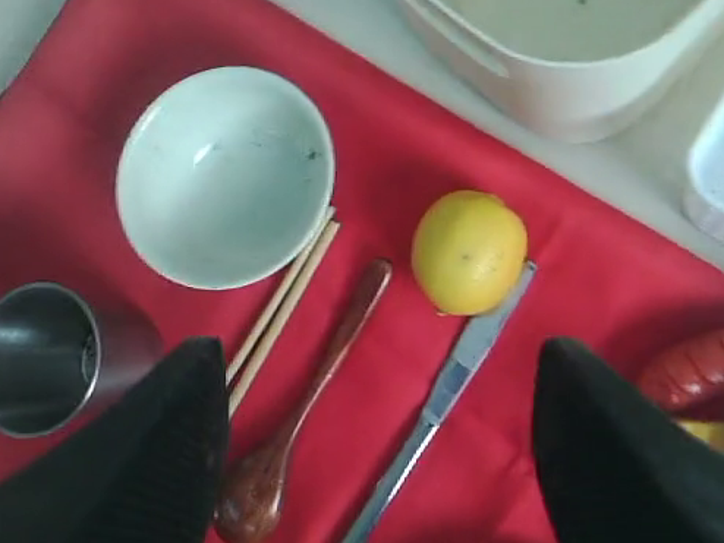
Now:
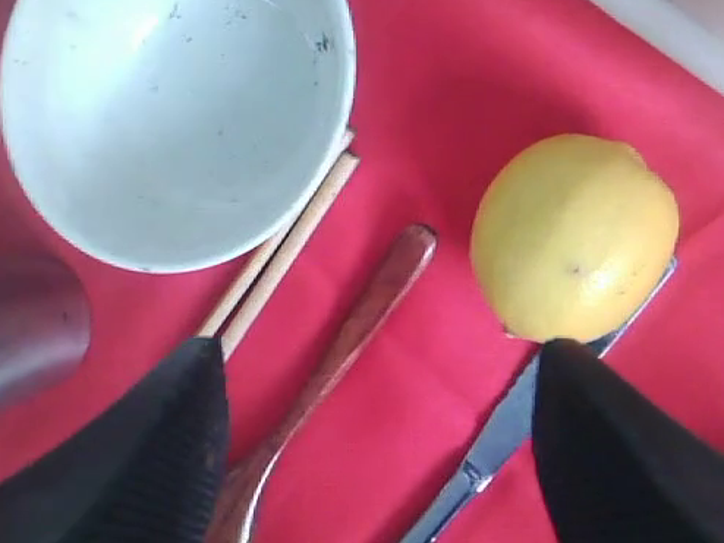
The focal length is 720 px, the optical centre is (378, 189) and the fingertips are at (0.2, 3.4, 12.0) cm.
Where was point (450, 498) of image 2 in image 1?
[417, 439]
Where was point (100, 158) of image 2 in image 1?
[175, 232]
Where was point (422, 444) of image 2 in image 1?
[395, 404]
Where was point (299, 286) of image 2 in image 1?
[307, 309]
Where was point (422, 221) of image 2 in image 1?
[382, 256]
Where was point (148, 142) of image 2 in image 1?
[202, 224]
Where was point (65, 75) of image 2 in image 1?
[152, 183]
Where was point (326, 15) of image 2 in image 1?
[313, 137]
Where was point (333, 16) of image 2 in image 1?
[317, 137]
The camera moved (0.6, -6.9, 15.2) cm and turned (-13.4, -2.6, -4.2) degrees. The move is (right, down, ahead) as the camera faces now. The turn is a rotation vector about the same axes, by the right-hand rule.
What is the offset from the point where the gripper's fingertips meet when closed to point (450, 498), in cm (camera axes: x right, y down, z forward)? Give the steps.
Same point in image 1: (417, 439)
Lens distortion: small
With the camera's turn undone = (417, 439) rotated by (13.4, 2.6, 4.2) degrees = (436, 265)
Shift in y = 265 − 498 = -233 px
Pixels from centre = 265 − 189 = 76 px
Depth = (focal length × move down − pixels from centre × move ahead) ÷ shift = (720 × (-6.9) − 76 × 15.2) ÷ (-233) = (-4968 − 1155.2) ÷ (-233) = -6123.2 ÷ (-233) = 26.3 cm
Right of the camera = (x − centre x) × depth ÷ focal length = (450 − 378) × 26.3 ÷ 720 = 2.6 cm
Down from the camera = (y − centre y) × depth ÷ focal length = (498 − 189) × 26.3 ÷ 720 = 11.3 cm
From the fingertips = (right, down, depth) − fingertips = (2.6, 11.3, 26.3) − (0.2, 3.4, 12.0) = (2.4, 7.9, 14.3) cm
Between the fingers? no
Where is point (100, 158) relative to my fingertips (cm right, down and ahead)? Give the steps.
Same point in image 1: (175, 232)
Lens distortion: small
With the camera's turn undone = (175, 232) rotated by (13.4, 2.6, 4.2) degrees = (211, 49)
Shift in x = 211 − 100 = 111 px
Pixels from centre = 211 − 378 = -167 px
Depth = (focal length × move right − pixels from centre × move ahead) ÷ shift = (720 × 0.6 − (-167) × 15.2) ÷ 111 = (432 − (-2538.4)) ÷ 111 = 2970.4 ÷ 111 = 26.8 cm
Right of the camera = (x − centre x) × depth ÷ focal length = (100 − 378) × 26.8 ÷ 720 = -10.3 cm
Down from the camera = (y − centre y) × depth ÷ focal length = (158 − 189) × 26.8 ÷ 720 = -1.2 cm
From the fingertips = (right, down, depth) − fingertips = (-10.3, -1.2, 26.8) − (0.2, 3.4, 12.0) = (-10.5, -4.6, 14.8) cm
Between the fingers? no
